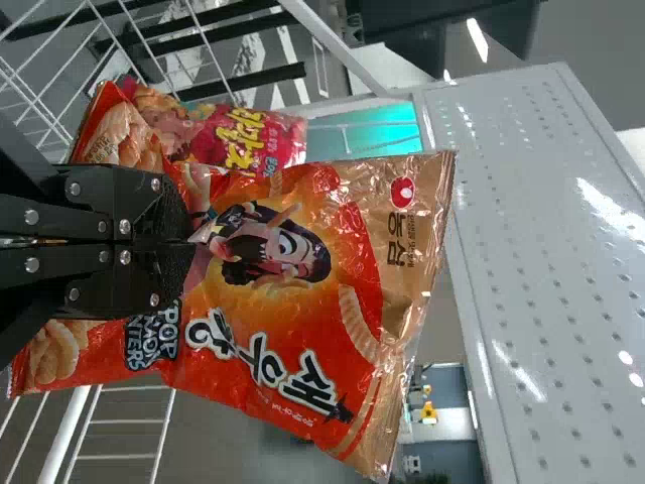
[request] For my depth test, please say which of point (583, 135) and point (394, 290) is the farther object. Format: JSON
[reply] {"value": "point (583, 135)"}
[request] How far is point (209, 261) away from point (622, 333) in cm? A rough figure will do. Format: JSON
[reply] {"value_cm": 30}
[request] Let me know how far beyond point (346, 233) point (491, 325) sits along the viewing direction. Answer in cm. A rough figure will do. Format: JSON
[reply] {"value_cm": 14}
